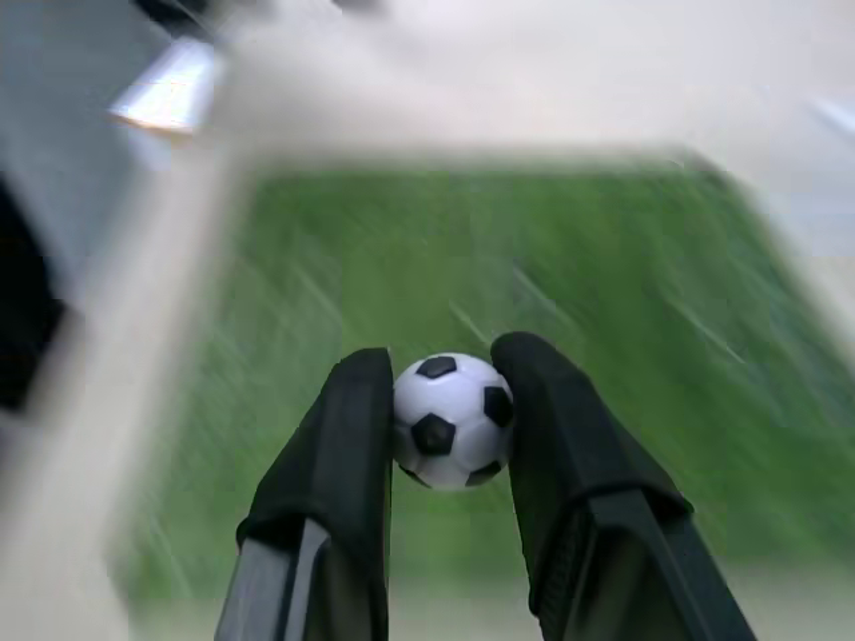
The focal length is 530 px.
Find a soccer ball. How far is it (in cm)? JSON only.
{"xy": [452, 418], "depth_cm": 7.9}
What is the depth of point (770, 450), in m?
0.160
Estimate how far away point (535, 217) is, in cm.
23.1
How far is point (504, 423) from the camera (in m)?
0.081
